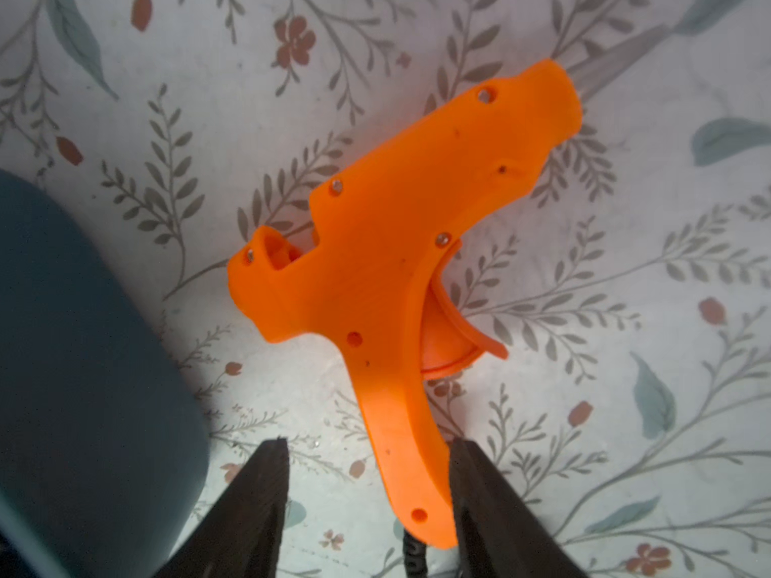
offset from gripper axis to the orange hot melt glue gun at (359, 292) (centimeters): left 0, then up 4
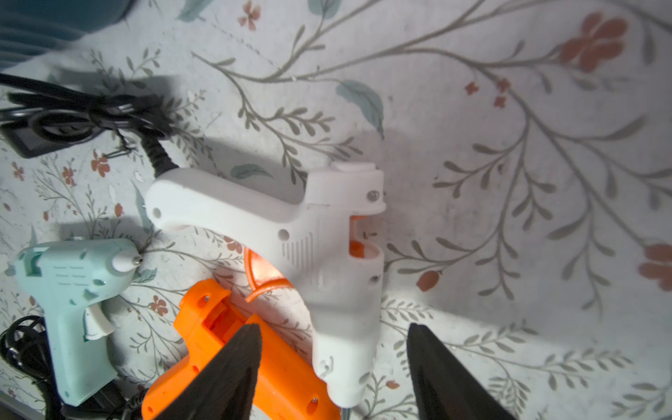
offset from gripper axis to the white glue gun at (299, 237) (centimeters): left 1, then up 3
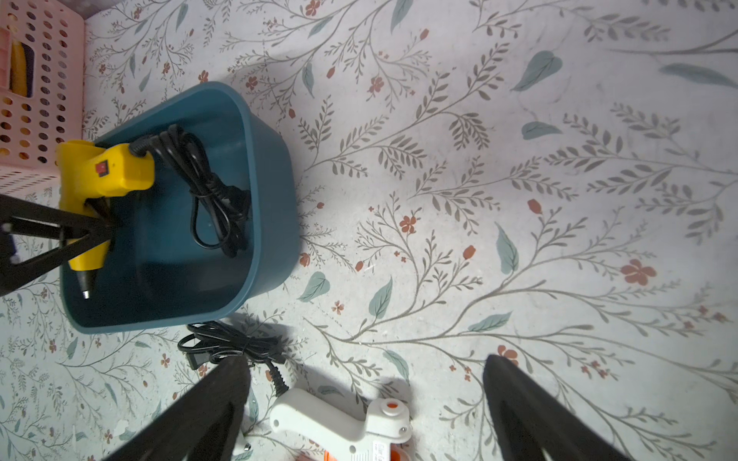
offset from gripper axis to the white glue gun at (354, 440) (centimeters): left 1, then down 12
